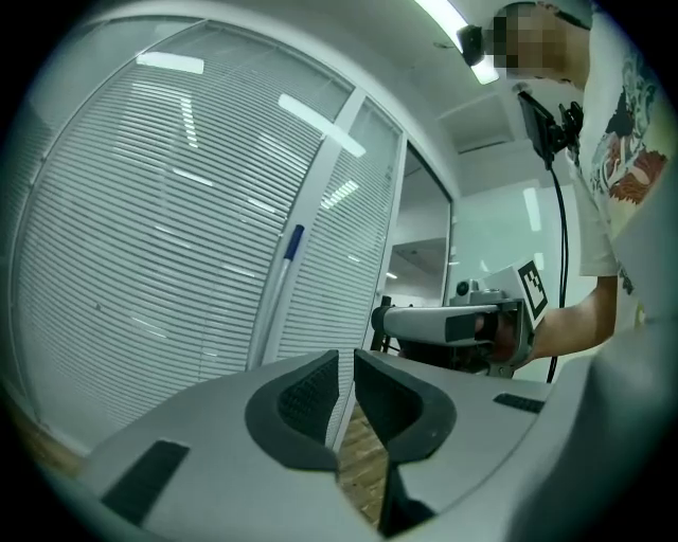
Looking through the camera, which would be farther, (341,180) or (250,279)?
(341,180)

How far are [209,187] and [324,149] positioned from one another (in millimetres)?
491

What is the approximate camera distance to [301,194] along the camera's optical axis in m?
0.558

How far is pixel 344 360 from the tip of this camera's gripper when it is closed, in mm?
652

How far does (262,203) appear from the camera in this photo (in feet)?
1.589

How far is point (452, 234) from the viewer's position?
55.07 inches

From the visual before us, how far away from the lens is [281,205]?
521 mm

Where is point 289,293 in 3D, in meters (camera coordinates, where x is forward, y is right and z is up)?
(0.532, -0.185, -0.079)

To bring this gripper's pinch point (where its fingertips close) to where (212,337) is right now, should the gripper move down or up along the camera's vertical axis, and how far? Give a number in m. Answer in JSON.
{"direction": "down", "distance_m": 0.153}

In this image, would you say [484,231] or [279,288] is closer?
[279,288]

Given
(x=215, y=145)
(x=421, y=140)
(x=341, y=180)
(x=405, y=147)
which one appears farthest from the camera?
(x=421, y=140)

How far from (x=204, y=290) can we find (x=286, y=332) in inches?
11.88

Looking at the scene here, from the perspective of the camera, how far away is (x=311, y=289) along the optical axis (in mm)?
588

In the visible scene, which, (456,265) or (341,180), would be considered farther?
(456,265)

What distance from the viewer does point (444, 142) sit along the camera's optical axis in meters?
1.498

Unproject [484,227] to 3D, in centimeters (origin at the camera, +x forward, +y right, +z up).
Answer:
(113.3, 126.4, 39.4)

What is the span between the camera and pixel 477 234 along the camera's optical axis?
3.886 ft

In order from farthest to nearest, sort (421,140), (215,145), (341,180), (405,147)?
(421,140) > (405,147) > (341,180) > (215,145)

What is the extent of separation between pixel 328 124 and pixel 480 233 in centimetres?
146.1

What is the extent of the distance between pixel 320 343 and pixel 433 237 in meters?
2.122

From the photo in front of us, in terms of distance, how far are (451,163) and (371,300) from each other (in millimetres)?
2052

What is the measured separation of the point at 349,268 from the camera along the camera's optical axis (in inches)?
26.83

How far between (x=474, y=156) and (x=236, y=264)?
9.926ft

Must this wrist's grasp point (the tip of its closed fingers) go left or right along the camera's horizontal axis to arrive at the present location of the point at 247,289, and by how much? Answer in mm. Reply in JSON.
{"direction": "left", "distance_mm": 313}

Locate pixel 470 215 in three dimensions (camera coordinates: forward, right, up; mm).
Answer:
(1265, 1234, 540)

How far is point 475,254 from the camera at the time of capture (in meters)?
1.173

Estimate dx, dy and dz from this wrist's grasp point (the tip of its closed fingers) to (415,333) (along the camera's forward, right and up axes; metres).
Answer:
(-0.004, 0.044, 0.008)
